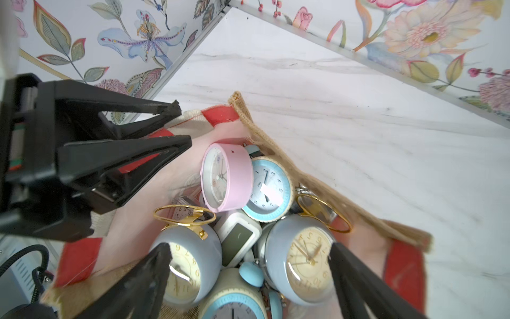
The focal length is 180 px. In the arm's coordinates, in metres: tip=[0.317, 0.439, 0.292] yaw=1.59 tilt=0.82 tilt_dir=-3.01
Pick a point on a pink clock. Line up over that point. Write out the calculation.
Pink clock: at (229, 174)
Where the gripper would land: (264, 235)
Offset right in the image ≈ -0.034 m
Offset up in the image ≈ 0.063 m
Image right, in the arm's axes = (cos(yaw), sin(yaw)) = (cos(1.59), sin(1.59)) = (-0.019, 1.000)
Image up, in the arm's axes = (-sin(yaw), cos(yaw)) = (-1.000, -0.019)
Move = offset right × image right + offset up × image up = -0.034 × (-0.019, 1.000) + 0.063 × (-1.000, -0.019) = (-0.062, -0.035) m
Target = tip + move = (0.317, 0.439) + (-0.062, -0.035) = (0.255, 0.404) m
Length of the move = √((-0.062)² + (-0.035)²) = 0.071 m
Lined up before moving (within 0.02 m)? 0.071 ≥ 0.02, so no
